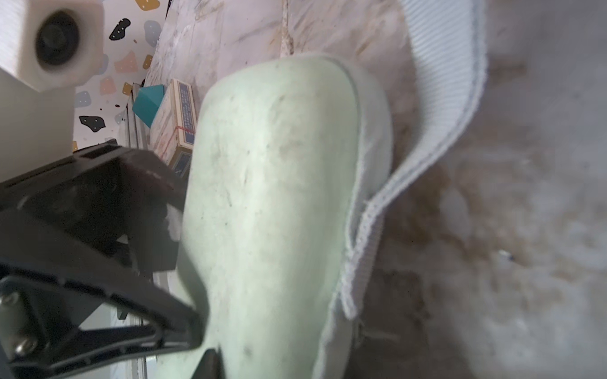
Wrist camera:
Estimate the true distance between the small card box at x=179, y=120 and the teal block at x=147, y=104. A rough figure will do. 0.13 metres
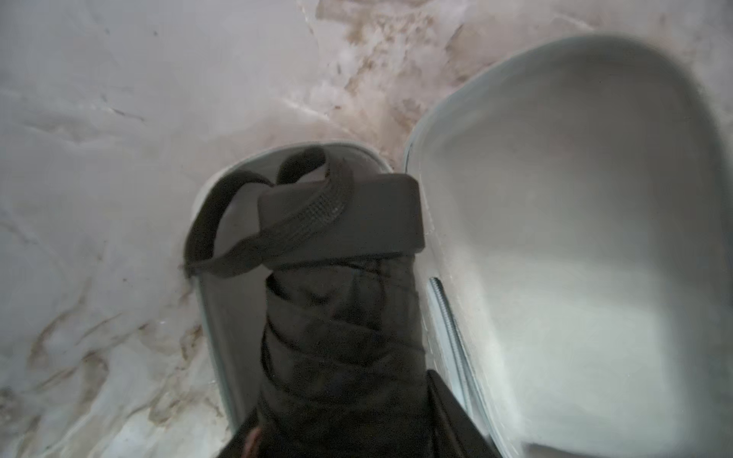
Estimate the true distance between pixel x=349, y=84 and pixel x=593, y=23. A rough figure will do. 0.15 metres
